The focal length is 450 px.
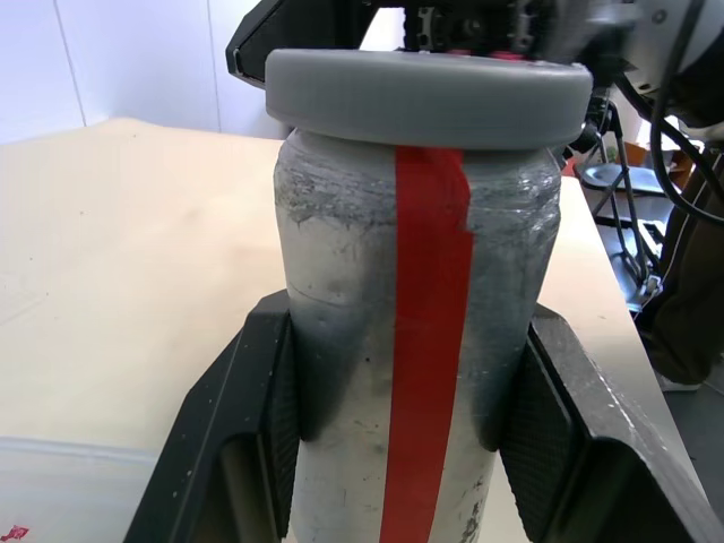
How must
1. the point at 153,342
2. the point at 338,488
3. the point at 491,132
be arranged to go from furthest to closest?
the point at 153,342 > the point at 338,488 > the point at 491,132

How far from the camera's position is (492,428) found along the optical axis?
76mm

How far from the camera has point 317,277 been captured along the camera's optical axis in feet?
0.217

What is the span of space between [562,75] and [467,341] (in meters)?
0.038

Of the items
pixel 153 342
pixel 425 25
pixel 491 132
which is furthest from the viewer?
pixel 153 342

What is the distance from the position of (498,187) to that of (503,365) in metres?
0.028

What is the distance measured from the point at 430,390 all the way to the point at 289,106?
0.151ft

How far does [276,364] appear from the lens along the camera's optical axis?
0.068 meters

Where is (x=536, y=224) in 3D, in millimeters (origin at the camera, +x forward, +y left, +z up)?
(62, -25, 7)

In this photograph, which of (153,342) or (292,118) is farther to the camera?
(153,342)

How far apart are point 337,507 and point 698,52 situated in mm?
247

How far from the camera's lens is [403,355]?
65 millimetres

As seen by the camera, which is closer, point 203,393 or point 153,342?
point 203,393

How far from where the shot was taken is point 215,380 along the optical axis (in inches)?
2.61

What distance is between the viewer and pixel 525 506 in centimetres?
7.2

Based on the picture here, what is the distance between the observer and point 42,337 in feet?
0.864

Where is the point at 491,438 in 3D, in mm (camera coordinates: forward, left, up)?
(78, -23, -29)

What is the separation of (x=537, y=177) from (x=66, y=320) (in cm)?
30.6

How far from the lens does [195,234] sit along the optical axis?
402mm

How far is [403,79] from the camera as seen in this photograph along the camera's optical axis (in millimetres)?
56

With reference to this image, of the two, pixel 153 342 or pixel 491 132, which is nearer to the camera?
pixel 491 132

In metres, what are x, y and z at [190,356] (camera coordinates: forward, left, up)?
(0.256, 0.097, -0.048)

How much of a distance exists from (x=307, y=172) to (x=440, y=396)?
0.039 m
